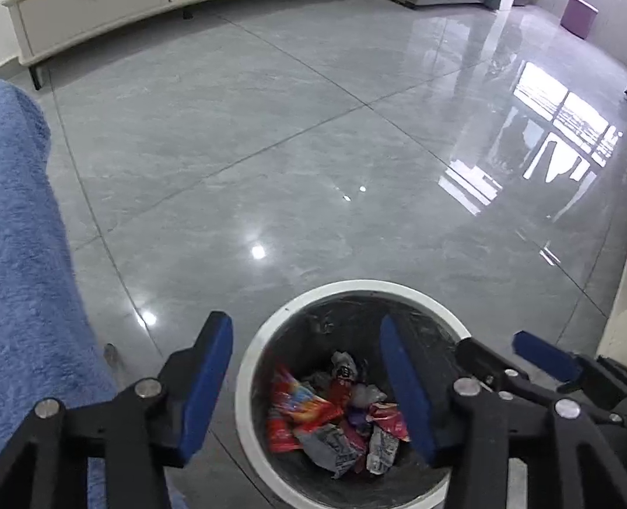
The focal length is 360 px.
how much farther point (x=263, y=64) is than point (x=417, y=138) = 0.149 metres
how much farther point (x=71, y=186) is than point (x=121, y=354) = 0.182 metres
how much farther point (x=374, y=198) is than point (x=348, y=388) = 0.321 metres
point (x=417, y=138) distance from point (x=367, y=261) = 0.435 metres
